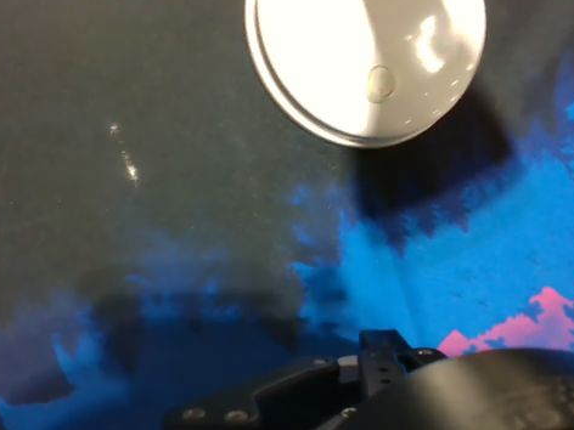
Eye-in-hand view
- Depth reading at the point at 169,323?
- About 0.297 m.
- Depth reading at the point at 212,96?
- About 0.306 m.
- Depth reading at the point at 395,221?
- About 0.338 m.
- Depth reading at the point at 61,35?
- About 0.284 m.
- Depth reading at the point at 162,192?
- About 0.297 m.
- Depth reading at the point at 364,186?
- About 0.332 m.
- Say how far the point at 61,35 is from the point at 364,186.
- About 0.185 m.
